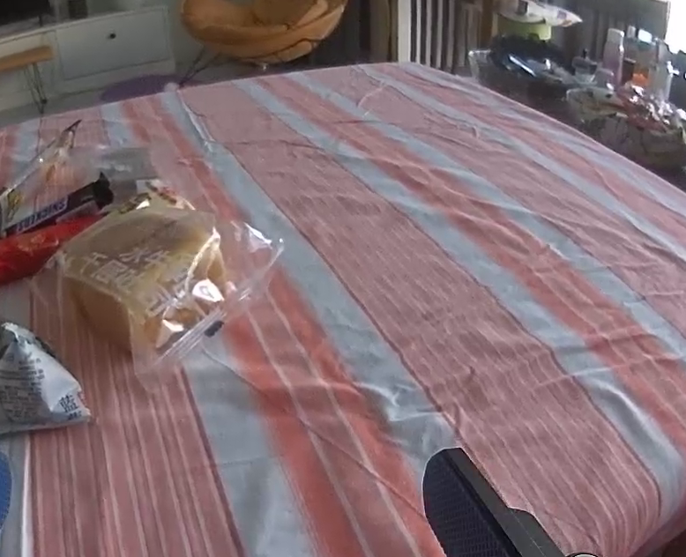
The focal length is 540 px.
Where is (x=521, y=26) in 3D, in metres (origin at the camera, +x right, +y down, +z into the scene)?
(0.706, -0.911, 1.796)

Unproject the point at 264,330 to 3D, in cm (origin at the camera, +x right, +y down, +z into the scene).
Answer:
(-4.0, 2.7, 28.0)

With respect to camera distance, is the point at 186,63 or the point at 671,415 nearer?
the point at 671,415

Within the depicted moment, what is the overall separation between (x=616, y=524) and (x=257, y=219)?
0.957 ft

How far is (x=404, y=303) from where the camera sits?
0.30 metres

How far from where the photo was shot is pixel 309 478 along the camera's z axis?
8.27 inches

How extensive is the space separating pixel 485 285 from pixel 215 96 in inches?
17.53

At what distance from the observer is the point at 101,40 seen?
2.38 metres

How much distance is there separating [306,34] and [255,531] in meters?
1.98

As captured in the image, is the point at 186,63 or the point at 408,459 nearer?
the point at 408,459

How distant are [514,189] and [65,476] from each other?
0.39 meters

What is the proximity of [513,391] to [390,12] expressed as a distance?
2452 millimetres

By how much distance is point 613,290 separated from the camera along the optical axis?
32.6 cm

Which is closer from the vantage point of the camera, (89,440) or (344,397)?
(89,440)

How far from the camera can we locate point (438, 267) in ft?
1.10

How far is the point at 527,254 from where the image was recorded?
354mm

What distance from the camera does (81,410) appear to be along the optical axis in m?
0.22

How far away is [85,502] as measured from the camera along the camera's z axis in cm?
18.8

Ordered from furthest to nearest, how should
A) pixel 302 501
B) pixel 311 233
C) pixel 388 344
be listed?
pixel 311 233, pixel 388 344, pixel 302 501

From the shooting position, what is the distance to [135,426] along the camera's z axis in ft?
0.73

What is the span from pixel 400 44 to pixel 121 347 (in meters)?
2.45

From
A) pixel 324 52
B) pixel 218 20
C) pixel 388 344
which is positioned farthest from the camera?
pixel 324 52

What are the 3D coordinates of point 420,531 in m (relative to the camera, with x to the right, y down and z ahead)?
(0.034, 0.095, 0.193)
